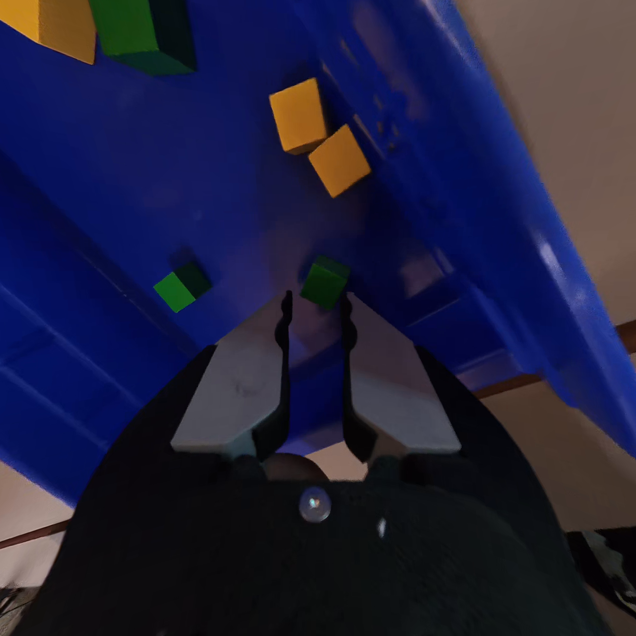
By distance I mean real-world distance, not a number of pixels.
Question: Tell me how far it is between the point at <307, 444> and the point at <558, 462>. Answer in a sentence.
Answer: The point at <307, 444> and the point at <558, 462> are 180 millimeters apart.

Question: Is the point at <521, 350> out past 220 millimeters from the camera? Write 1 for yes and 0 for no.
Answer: 0

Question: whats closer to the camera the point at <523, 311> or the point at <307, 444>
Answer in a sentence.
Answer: Weighing the point at <523, 311> against the point at <307, 444> for camera distance, the nearer is the point at <523, 311>.

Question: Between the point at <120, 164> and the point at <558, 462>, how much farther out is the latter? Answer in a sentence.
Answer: The depth gap between the point at <120, 164> and the farther point at <558, 462> is 35 millimeters.

